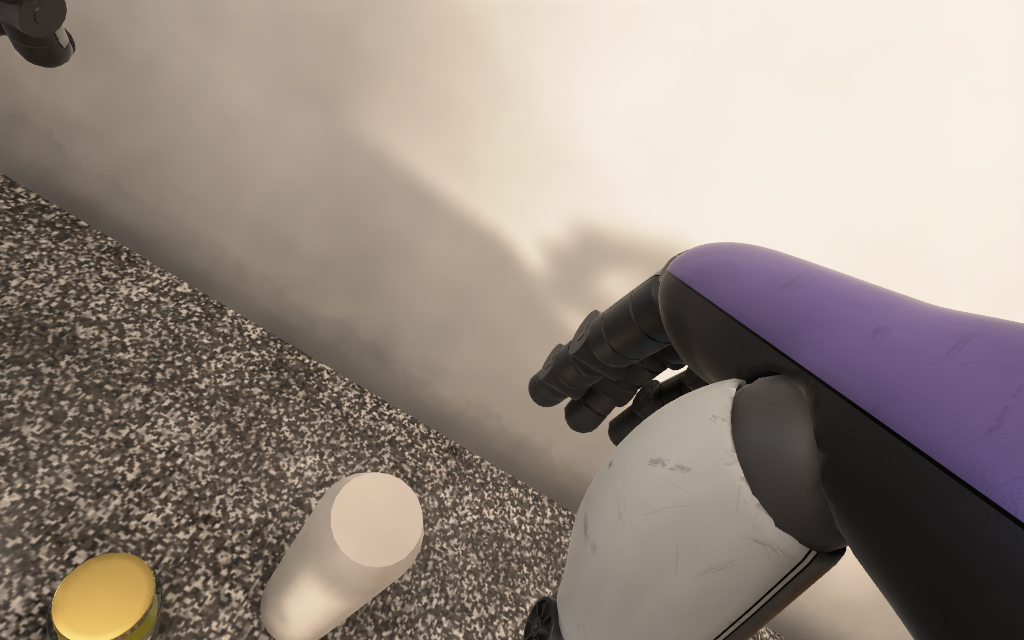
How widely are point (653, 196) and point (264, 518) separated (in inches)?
20.39

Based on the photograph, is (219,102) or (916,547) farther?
(219,102)

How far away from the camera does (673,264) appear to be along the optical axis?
7.91 inches

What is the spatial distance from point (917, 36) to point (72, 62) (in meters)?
0.84

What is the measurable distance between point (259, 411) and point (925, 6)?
715 mm

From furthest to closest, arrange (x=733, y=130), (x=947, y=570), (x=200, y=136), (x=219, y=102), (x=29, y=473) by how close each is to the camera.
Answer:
(x=200, y=136)
(x=219, y=102)
(x=29, y=473)
(x=733, y=130)
(x=947, y=570)

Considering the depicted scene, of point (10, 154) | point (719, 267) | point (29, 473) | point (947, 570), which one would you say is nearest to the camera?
point (947, 570)

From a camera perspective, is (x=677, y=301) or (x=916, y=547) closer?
(x=916, y=547)

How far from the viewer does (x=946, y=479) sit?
0.268 feet

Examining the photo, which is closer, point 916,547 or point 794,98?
point 916,547

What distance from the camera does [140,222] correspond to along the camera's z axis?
2.591 ft

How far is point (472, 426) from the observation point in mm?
865

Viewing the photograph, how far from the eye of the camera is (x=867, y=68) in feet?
1.36

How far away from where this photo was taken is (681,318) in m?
0.18

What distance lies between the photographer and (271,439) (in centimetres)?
63.1

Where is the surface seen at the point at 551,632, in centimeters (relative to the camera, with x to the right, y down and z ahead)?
(1.0, 8.3, 14.6)

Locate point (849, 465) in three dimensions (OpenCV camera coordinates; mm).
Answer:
(60, 26, 98)

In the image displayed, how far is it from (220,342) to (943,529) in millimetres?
722

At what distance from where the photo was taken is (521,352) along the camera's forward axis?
0.72 meters

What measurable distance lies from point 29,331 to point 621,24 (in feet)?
2.17

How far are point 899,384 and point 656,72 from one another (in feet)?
1.41

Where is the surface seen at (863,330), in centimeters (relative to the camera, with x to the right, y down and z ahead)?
(7.1, 0.2, 11.1)

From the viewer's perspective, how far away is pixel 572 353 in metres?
0.28
